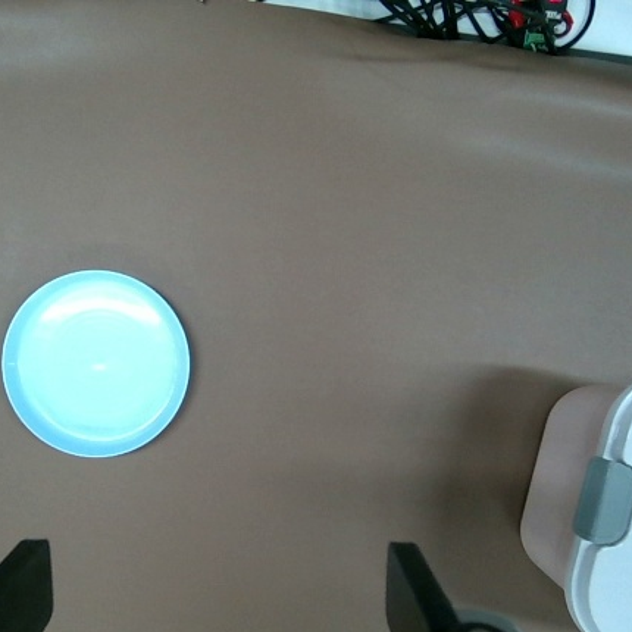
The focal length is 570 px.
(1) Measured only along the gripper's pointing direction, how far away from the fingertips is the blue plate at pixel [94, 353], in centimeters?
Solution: 41.3 centimeters.
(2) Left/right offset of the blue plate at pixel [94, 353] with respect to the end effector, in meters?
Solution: 0.151 meters left.
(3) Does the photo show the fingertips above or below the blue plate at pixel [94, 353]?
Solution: Below.
